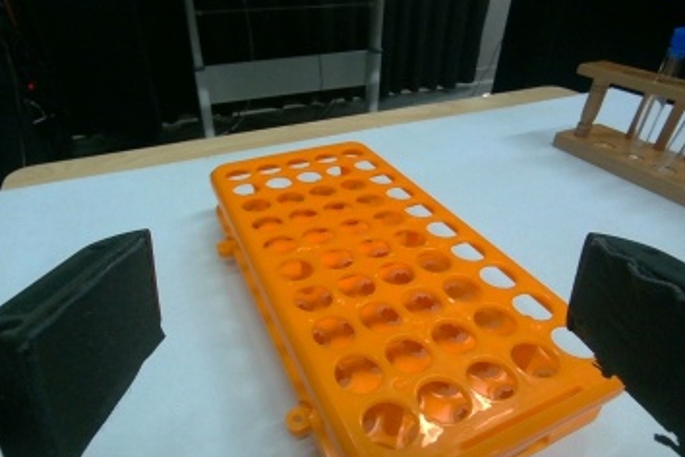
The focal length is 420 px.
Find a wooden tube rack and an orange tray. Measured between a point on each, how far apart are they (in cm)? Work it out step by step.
Wooden tube rack: at (595, 142), depth ≈ 42.5 cm
Orange tray: at (415, 324), depth ≈ 18.3 cm
Gap in the image plane ≈ 27.2 cm
Depth gap = 42.5 − 18.3 = 24.2 cm
Total distance = √(gap in the image plane² + depth gap²) = √(27.2² + 24.2²) = 36.4 cm
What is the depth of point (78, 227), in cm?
32.5
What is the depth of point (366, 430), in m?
0.148
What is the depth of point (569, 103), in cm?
57.3
